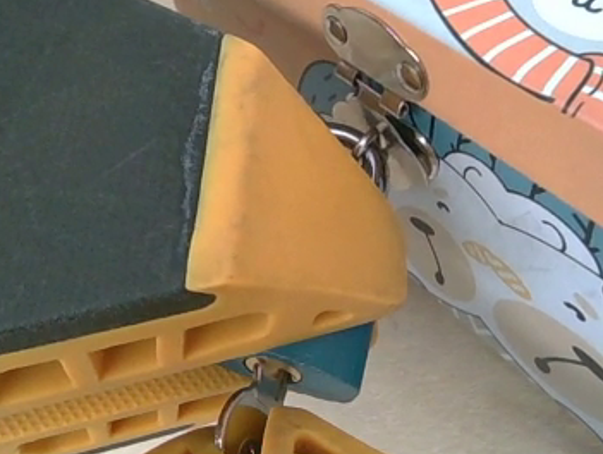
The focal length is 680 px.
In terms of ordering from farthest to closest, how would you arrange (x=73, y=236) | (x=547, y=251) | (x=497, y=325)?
(x=497, y=325), (x=547, y=251), (x=73, y=236)

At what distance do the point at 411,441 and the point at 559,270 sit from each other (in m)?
0.08

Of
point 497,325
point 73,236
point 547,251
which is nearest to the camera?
point 73,236

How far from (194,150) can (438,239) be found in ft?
0.28

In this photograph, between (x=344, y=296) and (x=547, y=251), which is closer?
(x=344, y=296)

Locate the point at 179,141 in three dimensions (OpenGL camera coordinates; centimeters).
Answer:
(-1.3, 0.9, -7.3)

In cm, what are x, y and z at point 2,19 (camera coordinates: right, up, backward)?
(-3.6, 2.5, -7.7)

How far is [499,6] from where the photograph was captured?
0.10 m

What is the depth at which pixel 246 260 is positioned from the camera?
69 mm

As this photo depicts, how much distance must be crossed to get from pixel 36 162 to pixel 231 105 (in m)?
0.02

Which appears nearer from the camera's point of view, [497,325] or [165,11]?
[165,11]

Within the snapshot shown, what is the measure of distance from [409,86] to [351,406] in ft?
0.35

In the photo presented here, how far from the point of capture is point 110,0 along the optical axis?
0.08 metres

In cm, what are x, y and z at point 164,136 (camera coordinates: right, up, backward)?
(-1.5, 1.0, -7.3)

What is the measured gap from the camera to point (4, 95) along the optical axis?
72 millimetres

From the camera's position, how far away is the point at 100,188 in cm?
6.9

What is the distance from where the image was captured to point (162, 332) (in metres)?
0.07

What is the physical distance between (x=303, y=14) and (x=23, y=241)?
7.8 centimetres

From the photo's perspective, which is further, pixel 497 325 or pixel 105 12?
pixel 497 325

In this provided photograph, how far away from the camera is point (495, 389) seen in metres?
0.18

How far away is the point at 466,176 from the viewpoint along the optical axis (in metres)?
0.12

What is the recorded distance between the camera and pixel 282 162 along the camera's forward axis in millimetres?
78

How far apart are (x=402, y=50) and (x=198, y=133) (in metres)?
0.04
